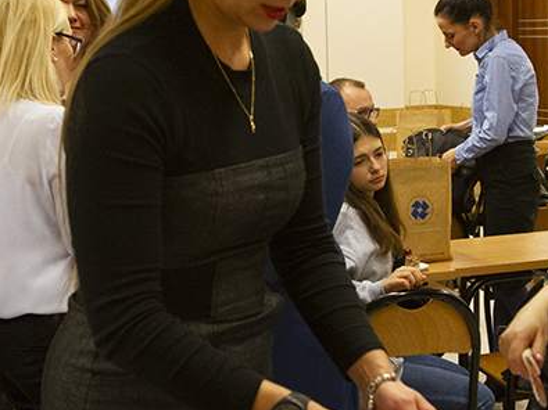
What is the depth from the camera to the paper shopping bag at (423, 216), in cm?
379.7
